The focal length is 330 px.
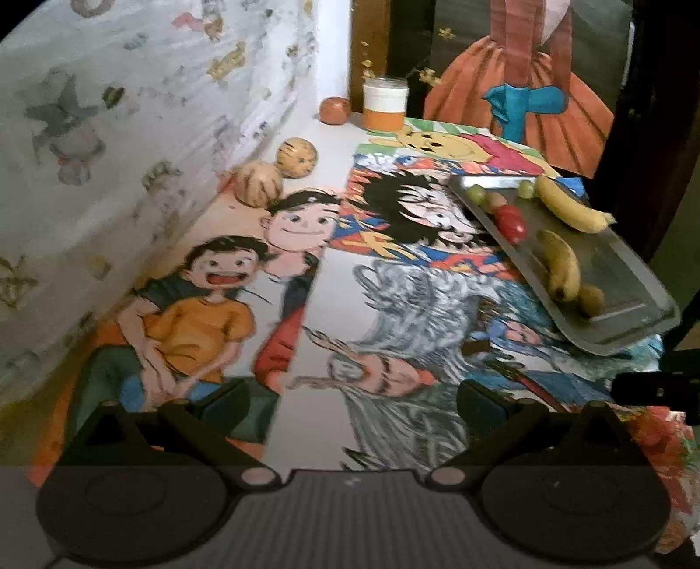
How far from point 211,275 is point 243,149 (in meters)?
0.173

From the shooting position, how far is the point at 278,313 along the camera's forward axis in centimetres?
22.4

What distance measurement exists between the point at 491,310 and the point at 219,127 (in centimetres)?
28.7

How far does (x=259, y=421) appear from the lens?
165mm

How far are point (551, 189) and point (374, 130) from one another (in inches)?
13.63

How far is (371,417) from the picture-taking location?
0.555 ft

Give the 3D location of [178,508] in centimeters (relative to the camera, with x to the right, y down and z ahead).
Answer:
(-3.2, 3.8, 4.5)

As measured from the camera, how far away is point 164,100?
17.1 cm

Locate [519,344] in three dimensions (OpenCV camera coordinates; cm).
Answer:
(11.7, 2.8, 20.7)

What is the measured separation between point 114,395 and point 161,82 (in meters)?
0.214

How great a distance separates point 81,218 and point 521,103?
981mm

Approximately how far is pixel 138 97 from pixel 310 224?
201 mm

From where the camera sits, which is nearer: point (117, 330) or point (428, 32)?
point (117, 330)

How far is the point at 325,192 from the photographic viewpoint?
1.176 ft

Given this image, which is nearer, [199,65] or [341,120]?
[199,65]

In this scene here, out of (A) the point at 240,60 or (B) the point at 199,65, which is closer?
(B) the point at 199,65

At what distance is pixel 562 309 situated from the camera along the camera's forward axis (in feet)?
0.784

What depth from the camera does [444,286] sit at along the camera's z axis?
0.252 meters

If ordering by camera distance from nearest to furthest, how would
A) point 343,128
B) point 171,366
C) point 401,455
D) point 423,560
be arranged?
point 423,560 < point 401,455 < point 171,366 < point 343,128

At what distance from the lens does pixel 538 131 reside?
0.737 meters

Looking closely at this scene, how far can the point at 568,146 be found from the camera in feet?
2.428

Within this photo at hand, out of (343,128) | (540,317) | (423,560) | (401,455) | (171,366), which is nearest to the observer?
(423,560)

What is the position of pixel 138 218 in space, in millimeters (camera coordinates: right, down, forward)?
(-145, -57, 180)
